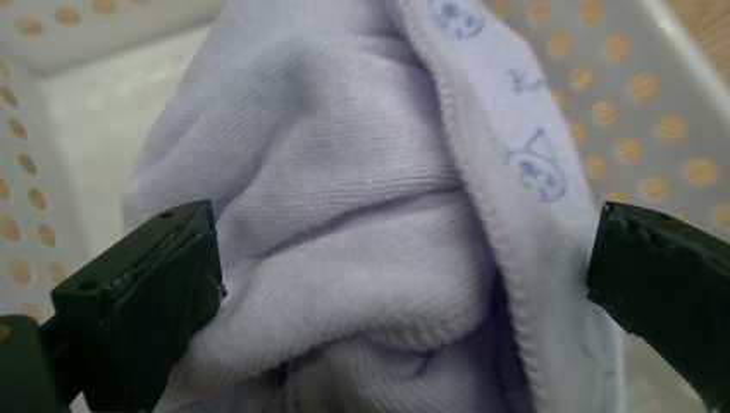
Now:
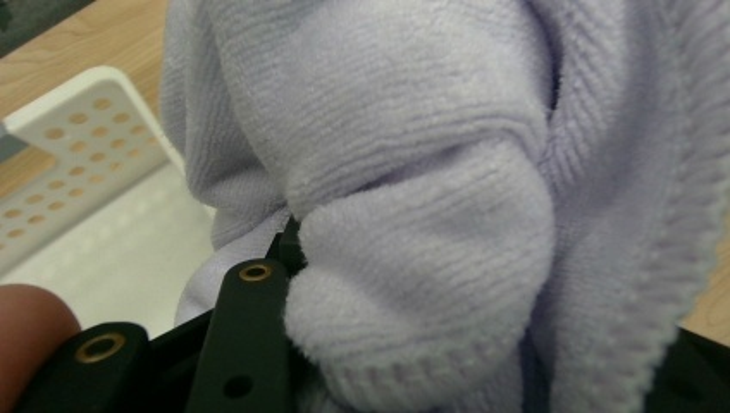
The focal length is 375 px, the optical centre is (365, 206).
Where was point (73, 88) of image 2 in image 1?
out of view
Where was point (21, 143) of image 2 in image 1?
out of view
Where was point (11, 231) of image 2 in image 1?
out of view
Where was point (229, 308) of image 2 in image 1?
on the gripper
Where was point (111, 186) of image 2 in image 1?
out of view
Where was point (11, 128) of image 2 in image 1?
out of view
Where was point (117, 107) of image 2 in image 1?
out of view
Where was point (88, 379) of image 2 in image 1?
on the gripper
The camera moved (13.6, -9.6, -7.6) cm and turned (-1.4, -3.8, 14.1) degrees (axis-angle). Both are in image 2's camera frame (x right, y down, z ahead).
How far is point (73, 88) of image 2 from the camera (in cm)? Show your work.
Match in image 1: out of view, so can't triangulate
Depth ~ 19.8 cm
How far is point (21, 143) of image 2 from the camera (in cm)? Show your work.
Match in image 1: out of view, so can't triangulate
Depth ~ 20.1 cm
